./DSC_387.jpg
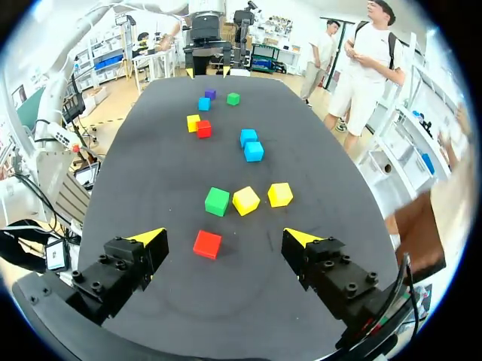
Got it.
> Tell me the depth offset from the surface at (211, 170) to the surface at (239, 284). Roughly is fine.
-120 millimeters
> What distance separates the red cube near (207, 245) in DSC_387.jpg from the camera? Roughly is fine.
190 millimeters
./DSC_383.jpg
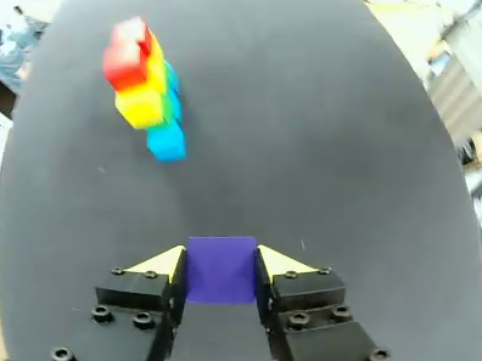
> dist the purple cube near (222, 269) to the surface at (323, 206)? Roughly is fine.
167 millimeters
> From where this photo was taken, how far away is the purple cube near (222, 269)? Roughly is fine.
105 millimeters
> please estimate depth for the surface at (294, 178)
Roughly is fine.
258 millimeters
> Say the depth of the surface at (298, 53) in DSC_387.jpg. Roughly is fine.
3141 millimeters
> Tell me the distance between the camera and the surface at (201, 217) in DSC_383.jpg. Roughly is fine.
255 millimeters
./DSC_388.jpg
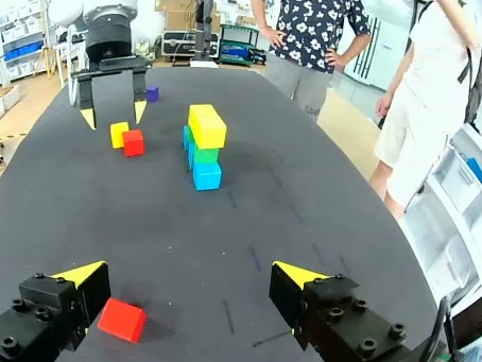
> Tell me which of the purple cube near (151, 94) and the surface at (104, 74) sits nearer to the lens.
the surface at (104, 74)
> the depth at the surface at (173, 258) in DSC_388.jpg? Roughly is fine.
215 millimeters
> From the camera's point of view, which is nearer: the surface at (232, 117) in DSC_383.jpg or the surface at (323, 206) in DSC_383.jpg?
the surface at (323, 206) in DSC_383.jpg
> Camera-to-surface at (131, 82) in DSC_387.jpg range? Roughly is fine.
2541 millimeters
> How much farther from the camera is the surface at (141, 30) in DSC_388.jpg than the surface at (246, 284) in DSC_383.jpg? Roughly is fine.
2833 millimeters
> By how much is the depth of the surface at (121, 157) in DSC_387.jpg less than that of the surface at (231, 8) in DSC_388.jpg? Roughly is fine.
2875 millimeters
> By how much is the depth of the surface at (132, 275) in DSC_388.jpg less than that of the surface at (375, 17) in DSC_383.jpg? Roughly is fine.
134 millimeters
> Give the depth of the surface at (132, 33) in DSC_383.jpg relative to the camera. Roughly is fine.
184 millimeters
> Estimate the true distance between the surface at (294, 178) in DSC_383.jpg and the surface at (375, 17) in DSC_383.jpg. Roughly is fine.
324 millimeters
